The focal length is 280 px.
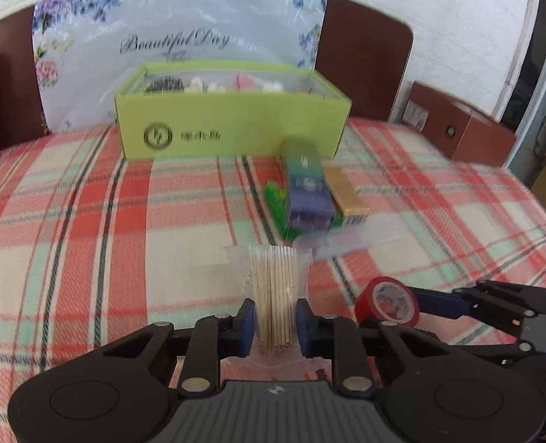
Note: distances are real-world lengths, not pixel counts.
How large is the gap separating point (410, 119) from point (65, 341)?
0.70m

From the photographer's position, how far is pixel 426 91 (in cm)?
48.0

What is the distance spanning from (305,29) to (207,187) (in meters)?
0.33

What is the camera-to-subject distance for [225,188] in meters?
0.29

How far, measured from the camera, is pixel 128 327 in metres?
0.17

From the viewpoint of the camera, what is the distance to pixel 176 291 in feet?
0.64

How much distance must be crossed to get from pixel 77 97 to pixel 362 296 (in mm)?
490

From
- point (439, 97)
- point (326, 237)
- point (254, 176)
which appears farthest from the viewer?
point (439, 97)

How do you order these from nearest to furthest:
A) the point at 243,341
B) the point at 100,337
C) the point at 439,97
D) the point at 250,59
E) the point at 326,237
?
1. the point at 243,341
2. the point at 100,337
3. the point at 326,237
4. the point at 250,59
5. the point at 439,97

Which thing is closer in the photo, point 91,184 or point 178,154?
point 91,184

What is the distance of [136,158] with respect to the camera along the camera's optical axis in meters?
0.30

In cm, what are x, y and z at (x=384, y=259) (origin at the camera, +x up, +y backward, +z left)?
(-3.7, -25.3, -11.0)

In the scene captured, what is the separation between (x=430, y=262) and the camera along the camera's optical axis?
0.26 m

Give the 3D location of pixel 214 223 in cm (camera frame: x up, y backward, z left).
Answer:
(-0.2, -25.1, 5.4)

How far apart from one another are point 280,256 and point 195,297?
3.16 inches

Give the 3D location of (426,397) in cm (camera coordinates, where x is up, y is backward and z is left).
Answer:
(-4.1, -4.7, -3.6)

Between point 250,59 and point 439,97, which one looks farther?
point 439,97

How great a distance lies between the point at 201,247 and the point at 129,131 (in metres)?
0.17

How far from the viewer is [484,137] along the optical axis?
43.7cm

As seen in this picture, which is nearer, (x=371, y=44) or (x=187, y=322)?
(x=187, y=322)

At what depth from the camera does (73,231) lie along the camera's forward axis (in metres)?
0.22

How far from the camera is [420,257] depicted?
10.38 inches

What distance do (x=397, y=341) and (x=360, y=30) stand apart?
1.700 feet
